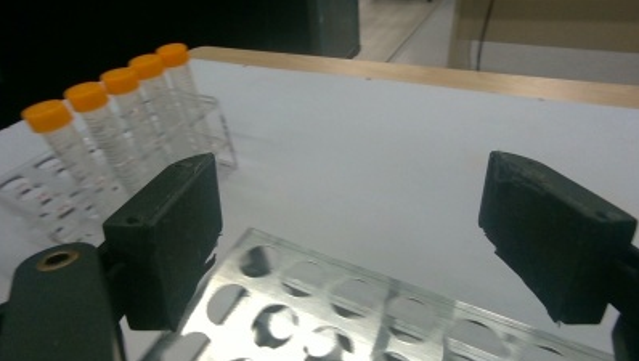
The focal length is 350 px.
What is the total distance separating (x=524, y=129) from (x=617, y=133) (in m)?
0.08

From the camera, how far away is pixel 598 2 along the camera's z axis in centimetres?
117.1

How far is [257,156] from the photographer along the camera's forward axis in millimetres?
349

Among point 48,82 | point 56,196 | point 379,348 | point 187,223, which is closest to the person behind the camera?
point 187,223

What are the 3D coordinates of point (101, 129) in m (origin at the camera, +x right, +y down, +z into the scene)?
(-0.139, -0.033, 0.224)

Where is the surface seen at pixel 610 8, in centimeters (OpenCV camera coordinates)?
(100.1, -59.0, 116.5)

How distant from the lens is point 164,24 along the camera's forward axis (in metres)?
1.28

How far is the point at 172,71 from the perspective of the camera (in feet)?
0.84

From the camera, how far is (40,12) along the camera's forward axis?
0.92 m

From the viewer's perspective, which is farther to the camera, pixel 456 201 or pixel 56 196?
pixel 456 201

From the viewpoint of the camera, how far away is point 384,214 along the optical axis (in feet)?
0.90

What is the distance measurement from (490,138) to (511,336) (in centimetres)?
24.9

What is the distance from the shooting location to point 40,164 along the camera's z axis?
0.25 metres

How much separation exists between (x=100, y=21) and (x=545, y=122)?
122.8 cm

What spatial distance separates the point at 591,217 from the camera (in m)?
0.07

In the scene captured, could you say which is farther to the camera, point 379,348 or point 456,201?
point 456,201
